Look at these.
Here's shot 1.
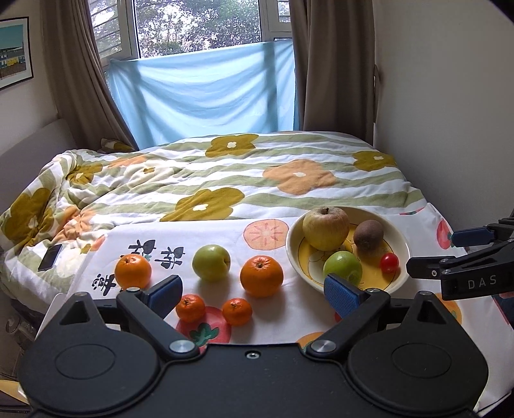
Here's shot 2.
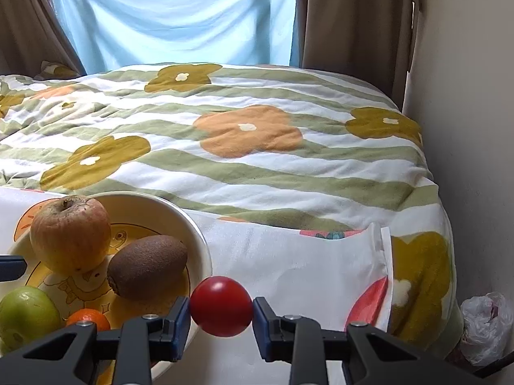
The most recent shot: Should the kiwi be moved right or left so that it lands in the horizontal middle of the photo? right
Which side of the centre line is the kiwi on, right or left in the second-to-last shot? right
